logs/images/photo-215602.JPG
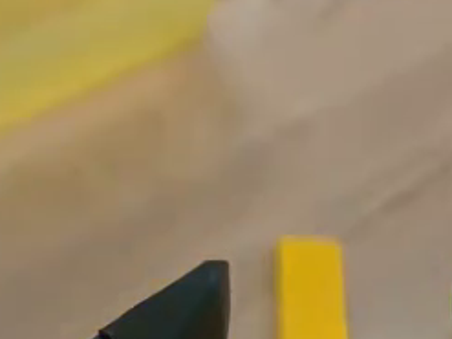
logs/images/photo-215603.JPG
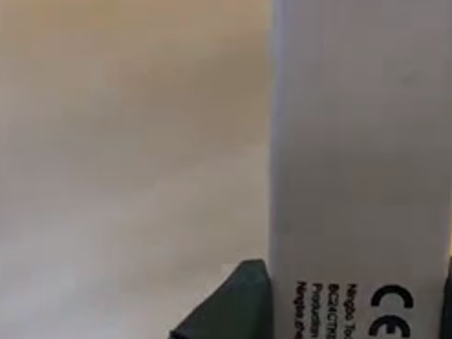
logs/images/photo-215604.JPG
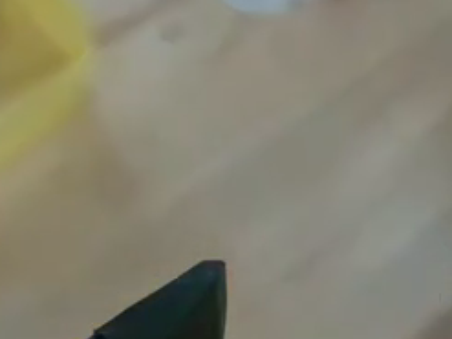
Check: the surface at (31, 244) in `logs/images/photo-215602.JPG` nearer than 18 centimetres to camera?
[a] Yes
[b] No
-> b
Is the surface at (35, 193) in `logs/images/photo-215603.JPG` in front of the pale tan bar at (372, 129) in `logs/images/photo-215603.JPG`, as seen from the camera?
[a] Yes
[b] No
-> b
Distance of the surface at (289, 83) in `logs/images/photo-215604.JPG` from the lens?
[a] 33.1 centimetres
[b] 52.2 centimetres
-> a
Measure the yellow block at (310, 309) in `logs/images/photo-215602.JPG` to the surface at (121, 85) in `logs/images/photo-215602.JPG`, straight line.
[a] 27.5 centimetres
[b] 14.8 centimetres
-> b
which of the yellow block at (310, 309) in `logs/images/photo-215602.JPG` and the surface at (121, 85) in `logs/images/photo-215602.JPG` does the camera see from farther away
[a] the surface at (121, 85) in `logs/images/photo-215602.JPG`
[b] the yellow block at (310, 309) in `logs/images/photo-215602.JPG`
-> a
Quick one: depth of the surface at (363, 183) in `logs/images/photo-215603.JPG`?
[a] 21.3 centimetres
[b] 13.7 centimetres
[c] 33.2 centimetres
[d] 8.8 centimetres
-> d
